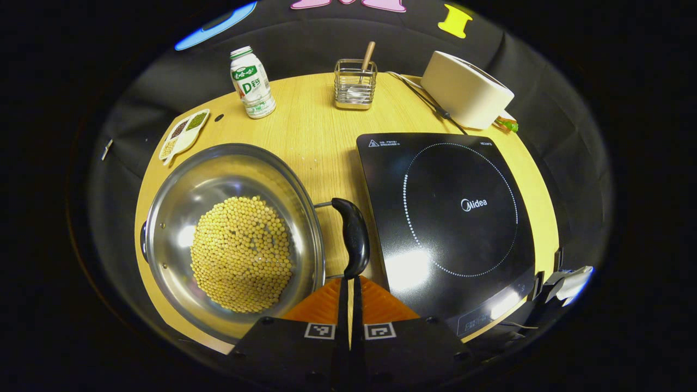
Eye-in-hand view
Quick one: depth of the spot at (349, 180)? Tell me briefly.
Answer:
Roughly 24.1 centimetres.
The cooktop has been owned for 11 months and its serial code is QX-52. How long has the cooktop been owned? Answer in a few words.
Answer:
11 months
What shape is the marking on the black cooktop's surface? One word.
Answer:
Circle
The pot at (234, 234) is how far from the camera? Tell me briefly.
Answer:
19.4 centimetres.
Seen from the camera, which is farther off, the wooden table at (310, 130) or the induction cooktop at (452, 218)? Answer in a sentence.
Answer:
The wooden table lies farther out.
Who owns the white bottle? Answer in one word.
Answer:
Unknown
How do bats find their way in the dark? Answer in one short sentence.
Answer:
Many bats use echolocation, listening for echoes of their calls.
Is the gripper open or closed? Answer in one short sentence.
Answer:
The gripper looks closed.
